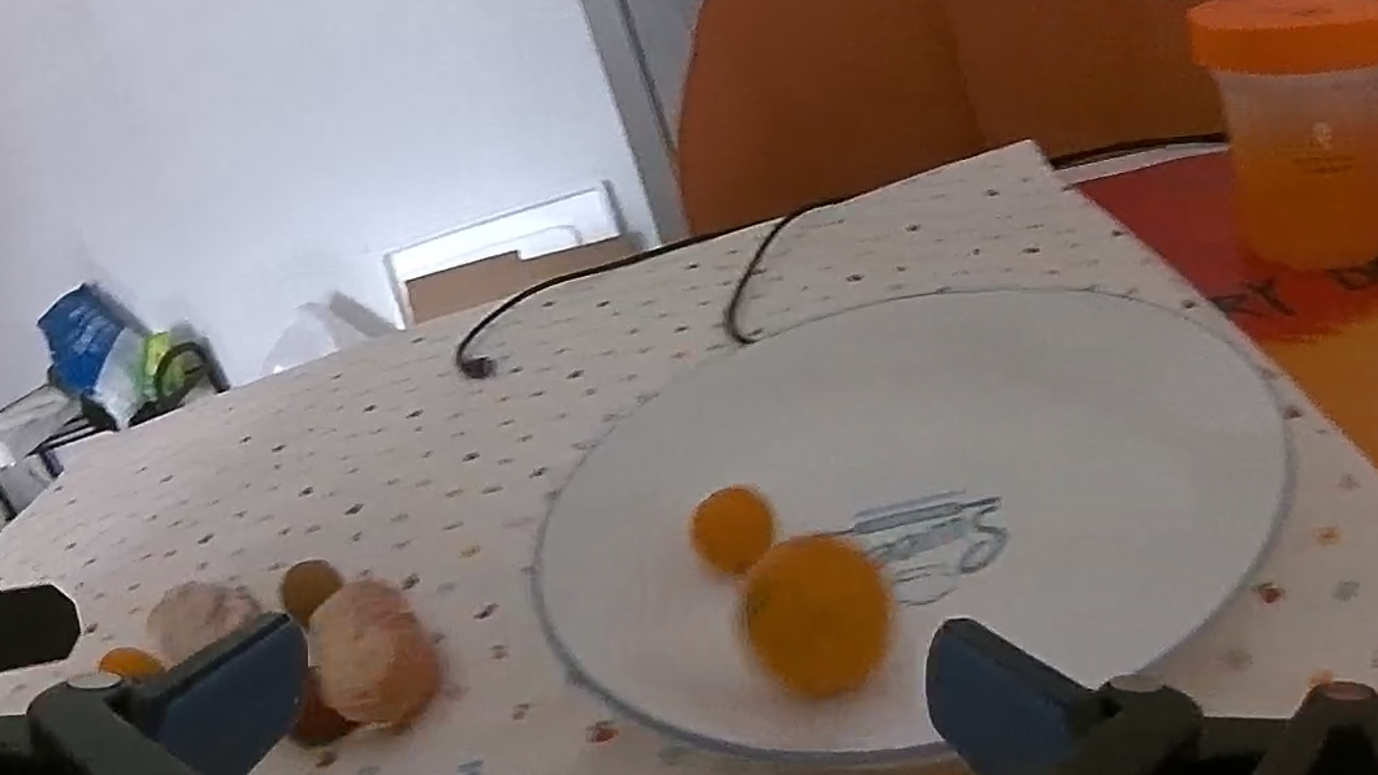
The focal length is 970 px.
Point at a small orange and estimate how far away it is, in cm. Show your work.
Pixel: (818, 609)
Edges: (744, 617), (891, 617)
Apparent size = 891 - 744 = 147 px
Real size: about 3.5 cm
Distance from the camera = focal length * real size / apparent size = 970 * 3.5 / 147 = 23.1 cm
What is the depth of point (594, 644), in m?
0.229
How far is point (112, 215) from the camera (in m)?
1.871
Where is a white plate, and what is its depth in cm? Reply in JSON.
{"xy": [1064, 467], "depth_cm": 26.6}
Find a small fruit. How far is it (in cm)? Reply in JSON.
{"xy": [306, 585], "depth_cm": 33.3}
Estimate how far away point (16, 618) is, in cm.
18.4
